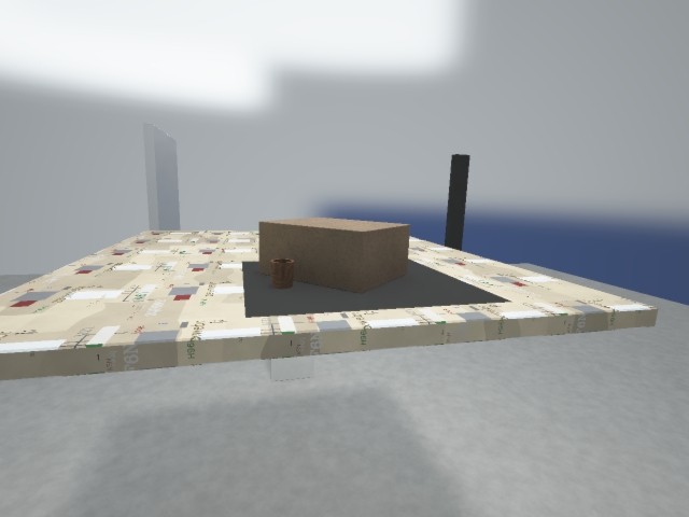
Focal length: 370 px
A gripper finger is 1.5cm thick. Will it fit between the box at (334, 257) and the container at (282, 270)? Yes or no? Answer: Yes
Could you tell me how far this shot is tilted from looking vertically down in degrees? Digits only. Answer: 80
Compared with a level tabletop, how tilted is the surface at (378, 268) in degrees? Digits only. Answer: 90
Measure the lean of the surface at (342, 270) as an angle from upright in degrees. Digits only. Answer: 0
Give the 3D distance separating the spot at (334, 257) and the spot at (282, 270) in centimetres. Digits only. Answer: 8.1
